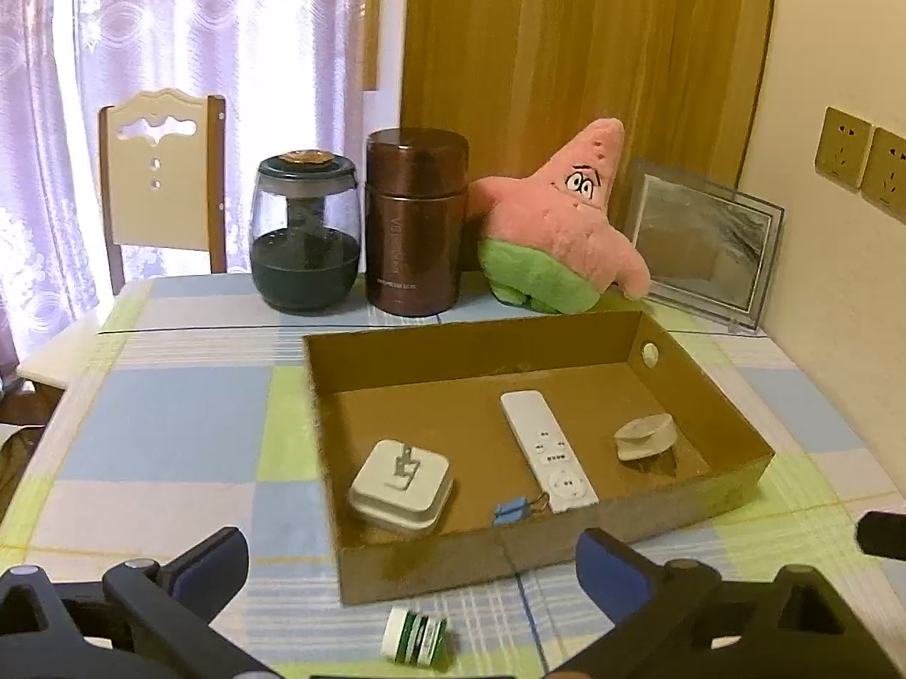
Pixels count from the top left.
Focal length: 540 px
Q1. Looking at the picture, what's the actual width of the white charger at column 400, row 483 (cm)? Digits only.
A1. 6.4

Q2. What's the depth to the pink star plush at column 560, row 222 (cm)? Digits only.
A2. 52.1

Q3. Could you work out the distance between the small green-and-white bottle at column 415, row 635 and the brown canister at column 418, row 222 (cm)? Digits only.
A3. 39.3

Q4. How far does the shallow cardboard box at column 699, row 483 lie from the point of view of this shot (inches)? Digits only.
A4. 12.8

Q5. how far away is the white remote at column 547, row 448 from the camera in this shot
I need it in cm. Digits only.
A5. 40.3

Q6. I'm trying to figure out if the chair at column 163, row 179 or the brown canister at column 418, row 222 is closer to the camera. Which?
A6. brown canister

